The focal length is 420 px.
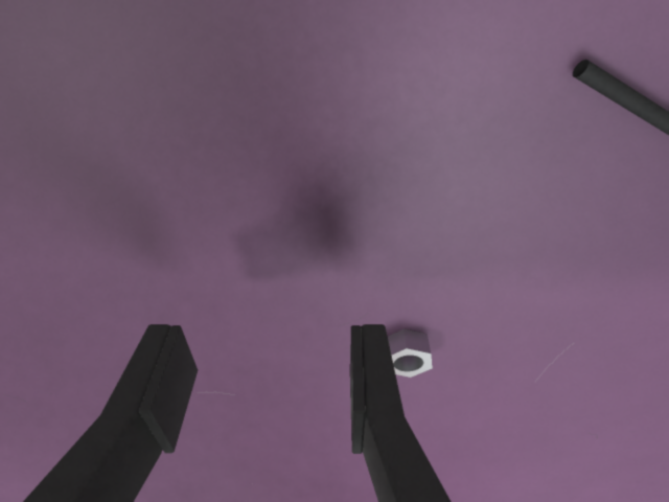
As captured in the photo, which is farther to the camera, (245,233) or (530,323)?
(530,323)

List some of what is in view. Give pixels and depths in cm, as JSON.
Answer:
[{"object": "nut", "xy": [412, 346], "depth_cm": 14.2}]

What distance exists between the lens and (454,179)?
0.345 ft

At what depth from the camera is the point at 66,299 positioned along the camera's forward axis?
0.454 feet

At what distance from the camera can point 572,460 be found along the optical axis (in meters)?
0.224

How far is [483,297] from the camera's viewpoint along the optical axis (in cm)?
13.5

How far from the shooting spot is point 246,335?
0.494ft

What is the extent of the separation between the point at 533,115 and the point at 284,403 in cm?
14.9

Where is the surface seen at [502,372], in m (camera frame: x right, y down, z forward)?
(0.067, 0.048, 0.166)

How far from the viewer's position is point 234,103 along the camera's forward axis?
0.303 ft

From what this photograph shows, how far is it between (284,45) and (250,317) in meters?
0.090

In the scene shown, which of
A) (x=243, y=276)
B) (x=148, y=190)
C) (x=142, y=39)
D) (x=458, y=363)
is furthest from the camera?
(x=458, y=363)

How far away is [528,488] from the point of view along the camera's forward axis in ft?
0.831

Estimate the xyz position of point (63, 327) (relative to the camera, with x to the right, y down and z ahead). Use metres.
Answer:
(-0.097, 0.027, 0.149)

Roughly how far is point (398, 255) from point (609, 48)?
6.8 cm

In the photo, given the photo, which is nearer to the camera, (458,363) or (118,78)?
(118,78)

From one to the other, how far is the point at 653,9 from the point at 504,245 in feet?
0.201

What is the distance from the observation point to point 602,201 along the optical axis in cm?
10.9
